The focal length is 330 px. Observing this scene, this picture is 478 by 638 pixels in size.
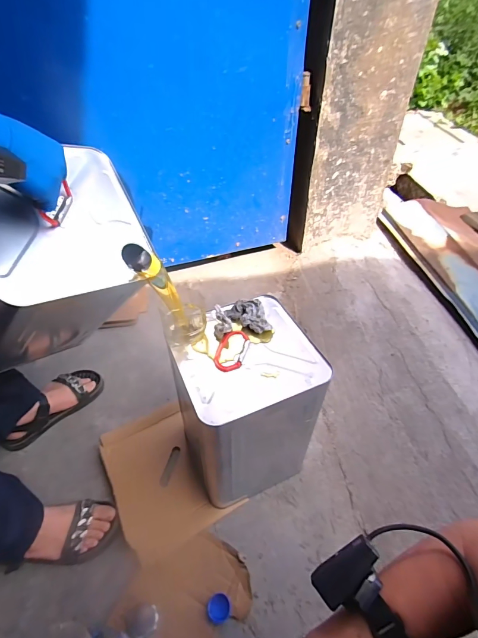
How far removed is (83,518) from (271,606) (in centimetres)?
39.2

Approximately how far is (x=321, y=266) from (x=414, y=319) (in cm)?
38.4

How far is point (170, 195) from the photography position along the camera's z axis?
107.5 cm

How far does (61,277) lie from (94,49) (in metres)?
0.68

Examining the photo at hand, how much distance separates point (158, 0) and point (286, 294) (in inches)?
34.28

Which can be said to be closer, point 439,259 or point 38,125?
point 38,125

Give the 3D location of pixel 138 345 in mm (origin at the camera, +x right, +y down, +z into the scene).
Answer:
(-320, 84, 1062)

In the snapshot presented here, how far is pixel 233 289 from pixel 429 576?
3.285 ft

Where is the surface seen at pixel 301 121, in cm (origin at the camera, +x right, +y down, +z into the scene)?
(20.5, -64.3, 109.0)

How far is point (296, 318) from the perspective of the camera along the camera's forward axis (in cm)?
115.4

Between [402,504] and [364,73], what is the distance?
1.14 m

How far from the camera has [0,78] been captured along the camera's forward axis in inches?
29.37

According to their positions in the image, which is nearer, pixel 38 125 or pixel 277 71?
pixel 38 125

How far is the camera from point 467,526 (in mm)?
344

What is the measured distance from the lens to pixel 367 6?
33.96 inches

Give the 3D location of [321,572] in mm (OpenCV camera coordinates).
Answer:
(84, 256, 338)

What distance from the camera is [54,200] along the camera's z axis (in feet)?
1.35

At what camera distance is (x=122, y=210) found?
20.80 inches

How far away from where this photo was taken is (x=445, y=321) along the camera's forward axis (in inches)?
42.26

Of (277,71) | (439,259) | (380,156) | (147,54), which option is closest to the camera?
(147,54)

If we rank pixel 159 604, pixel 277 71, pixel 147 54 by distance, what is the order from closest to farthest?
pixel 159 604 → pixel 147 54 → pixel 277 71

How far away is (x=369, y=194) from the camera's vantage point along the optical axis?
1.24 meters

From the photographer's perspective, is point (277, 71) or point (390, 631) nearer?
point (390, 631)
